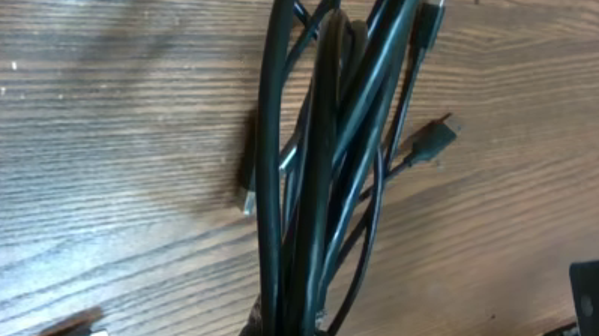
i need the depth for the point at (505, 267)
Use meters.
~0.406 m
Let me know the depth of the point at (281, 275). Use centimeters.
~8.3 cm
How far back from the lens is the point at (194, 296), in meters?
~0.267 m
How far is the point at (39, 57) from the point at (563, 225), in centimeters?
~41.6 cm
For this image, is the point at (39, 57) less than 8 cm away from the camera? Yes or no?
no
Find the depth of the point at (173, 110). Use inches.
~8.7 in
